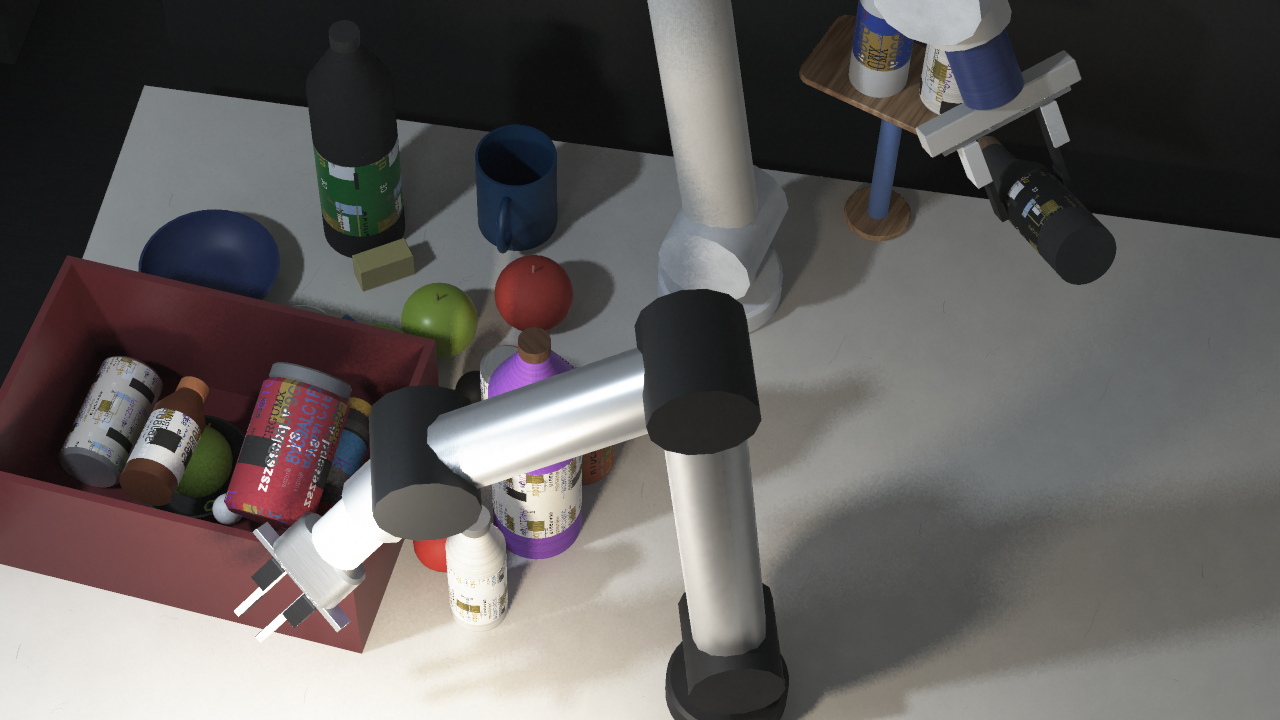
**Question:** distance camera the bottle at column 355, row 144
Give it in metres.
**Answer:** 2.55 metres.

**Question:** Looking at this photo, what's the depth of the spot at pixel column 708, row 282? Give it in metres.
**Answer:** 2.59 metres.

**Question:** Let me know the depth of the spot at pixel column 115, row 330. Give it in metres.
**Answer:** 2.56 metres.

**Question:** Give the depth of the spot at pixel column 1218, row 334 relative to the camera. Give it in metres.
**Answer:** 2.67 metres.

